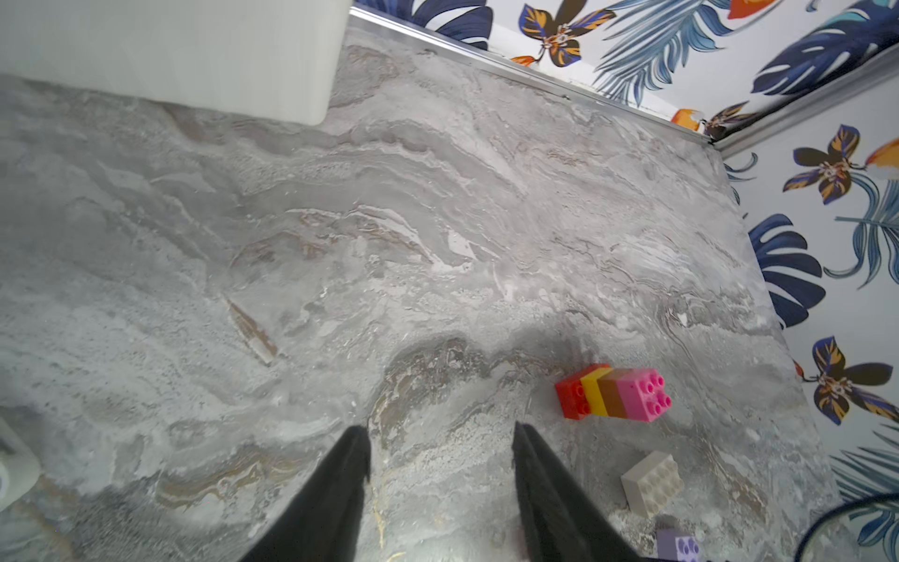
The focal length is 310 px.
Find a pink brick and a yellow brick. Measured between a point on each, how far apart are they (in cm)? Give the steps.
Pink brick: at (641, 385), depth ≈ 25.6 cm
Yellow brick: at (591, 379), depth ≈ 29.7 cm
Offset across the image ≈ 2.4 cm
Depth offset = 29.7 - 25.6 = 4.1 cm
Straight-line distance = sqrt(offset across the image^2 + depth offset^2) = sqrt(2.4^2 + 4.1^2) = 4.8 cm
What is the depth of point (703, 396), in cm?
41.2
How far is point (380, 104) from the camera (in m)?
0.315
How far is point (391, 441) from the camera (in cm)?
23.8
